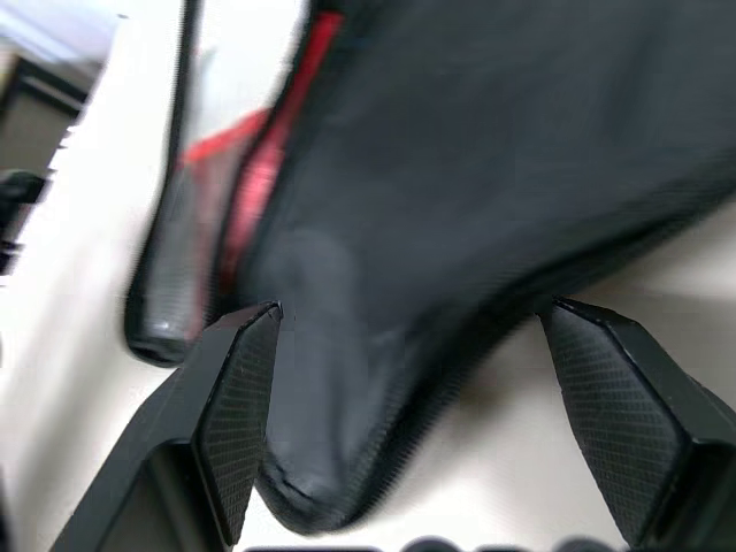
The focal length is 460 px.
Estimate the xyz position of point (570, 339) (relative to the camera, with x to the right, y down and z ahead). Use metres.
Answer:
(0.041, 0.012, 0.088)

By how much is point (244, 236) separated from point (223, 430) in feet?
0.451

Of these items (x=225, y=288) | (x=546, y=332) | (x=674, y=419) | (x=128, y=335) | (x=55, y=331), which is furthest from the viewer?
(x=55, y=331)

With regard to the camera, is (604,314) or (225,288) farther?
(225,288)

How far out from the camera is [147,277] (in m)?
0.271

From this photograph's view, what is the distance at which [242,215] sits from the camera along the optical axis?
20.3 cm

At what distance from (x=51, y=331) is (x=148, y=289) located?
0.617 ft

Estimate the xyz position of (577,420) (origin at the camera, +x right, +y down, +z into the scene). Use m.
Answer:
(0.041, 0.028, 0.086)

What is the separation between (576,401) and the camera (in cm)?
8.6

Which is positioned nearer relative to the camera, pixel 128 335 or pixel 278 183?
pixel 278 183

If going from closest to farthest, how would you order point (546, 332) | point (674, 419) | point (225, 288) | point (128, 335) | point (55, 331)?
1. point (674, 419)
2. point (546, 332)
3. point (225, 288)
4. point (128, 335)
5. point (55, 331)

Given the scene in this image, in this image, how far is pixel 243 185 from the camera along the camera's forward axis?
0.213 meters

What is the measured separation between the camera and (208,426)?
0.201 ft

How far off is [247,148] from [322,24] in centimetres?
6.8

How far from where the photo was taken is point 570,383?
0.088 m

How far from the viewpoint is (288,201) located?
0.189 m

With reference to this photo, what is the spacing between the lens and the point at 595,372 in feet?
0.258

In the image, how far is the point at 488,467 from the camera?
0.108 m

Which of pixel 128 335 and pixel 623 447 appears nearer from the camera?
pixel 623 447

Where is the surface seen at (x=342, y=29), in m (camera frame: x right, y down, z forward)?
(-0.009, -0.112, 0.204)

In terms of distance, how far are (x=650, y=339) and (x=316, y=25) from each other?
0.203 m

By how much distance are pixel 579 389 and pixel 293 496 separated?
0.303 feet

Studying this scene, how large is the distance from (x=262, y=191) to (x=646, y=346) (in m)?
0.162
